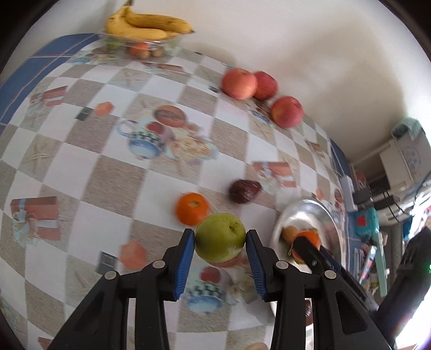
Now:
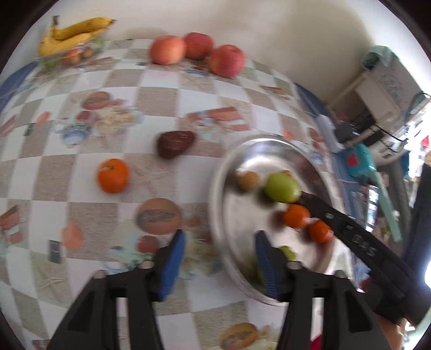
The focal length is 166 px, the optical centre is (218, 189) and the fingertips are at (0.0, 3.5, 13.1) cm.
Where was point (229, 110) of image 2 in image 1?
[284, 165]
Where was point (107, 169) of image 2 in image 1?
[195, 206]
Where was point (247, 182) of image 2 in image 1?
[288, 234]
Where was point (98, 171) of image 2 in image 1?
[178, 200]
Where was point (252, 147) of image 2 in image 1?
[301, 206]
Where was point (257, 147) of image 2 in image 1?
[304, 207]
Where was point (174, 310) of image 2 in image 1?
[215, 328]
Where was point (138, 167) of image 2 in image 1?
[210, 204]
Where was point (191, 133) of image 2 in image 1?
[259, 185]
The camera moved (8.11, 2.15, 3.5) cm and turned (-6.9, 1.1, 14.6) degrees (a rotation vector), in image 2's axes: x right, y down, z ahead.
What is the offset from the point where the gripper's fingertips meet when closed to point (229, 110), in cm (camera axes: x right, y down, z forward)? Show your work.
Same point in image 1: (284, 165)
Lens distortion: too large to triangulate
Depth ≈ 25.2 cm
Right of the camera ≈ 1.8 cm
Down from the camera ≈ -13.1 cm
From the fingertips = (right, down, depth) - fingertips = (1.8, -13.1, 25.2) - (0.0, 3.5, 13.1) = (1.8, -16.6, 12.1) cm
Between the fingers? no
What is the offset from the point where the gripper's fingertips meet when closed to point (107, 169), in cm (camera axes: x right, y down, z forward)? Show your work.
Same point in image 1: (195, 206)
Lens distortion: too large to triangulate
Depth ≈ 13.3 cm
Right of the camera ≈ -10.6 cm
Down from the camera ≈ -1.9 cm
From the fingertips = (right, down, depth) - fingertips = (-10.6, -1.9, 13.3) - (0.0, 3.5, 13.1) = (-10.6, -5.4, 0.2) cm
Between the fingers? no
